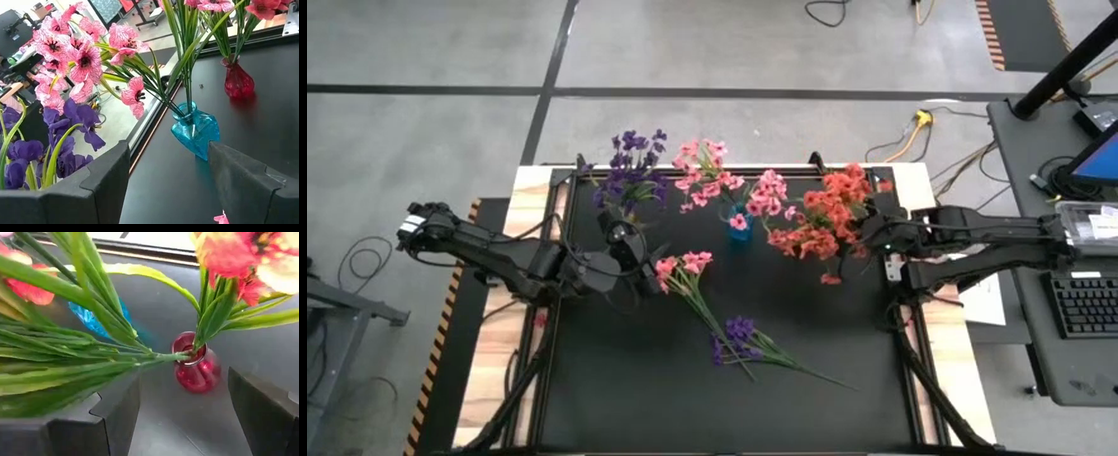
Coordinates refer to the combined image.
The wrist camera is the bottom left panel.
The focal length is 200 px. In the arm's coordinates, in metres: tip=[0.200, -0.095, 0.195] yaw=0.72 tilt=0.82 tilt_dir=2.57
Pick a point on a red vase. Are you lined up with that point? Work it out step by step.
Red vase: at (195, 370)
Where the gripper would land if lowered straight down: (220, 411)
Gap right in the picture ≈ -0.022 m
Gap up in the picture ≈ 0.045 m
Picture right, in the arm's axes = (cos(yaw), sin(yaw)) = (cos(0.72), sin(0.72)) = (0.752, 0.659)
Picture up, in the arm's axes = (-sin(yaw), cos(yaw)) = (-0.659, 0.752)
Move = gap right × picture right + gap up × picture up = -0.022 × (0.752, 0.659) + 0.045 × (-0.659, 0.752) = (-0.046, 0.019) m
New position = tip + move = (0.200, -0.095) + (-0.046, 0.019) = (0.154, -0.076) m
Length of the move = √((-0.046)² + 0.019²) = 0.050 m
Lined up (within 0.02 m)? 0.050 ≥ 0.02, so no
